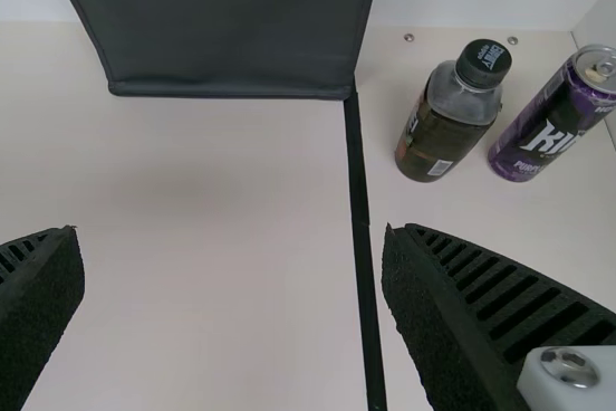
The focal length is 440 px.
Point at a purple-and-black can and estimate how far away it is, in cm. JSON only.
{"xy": [559, 114], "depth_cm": 39.4}
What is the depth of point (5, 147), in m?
0.508
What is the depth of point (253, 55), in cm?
48.5
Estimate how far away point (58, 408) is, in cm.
39.4
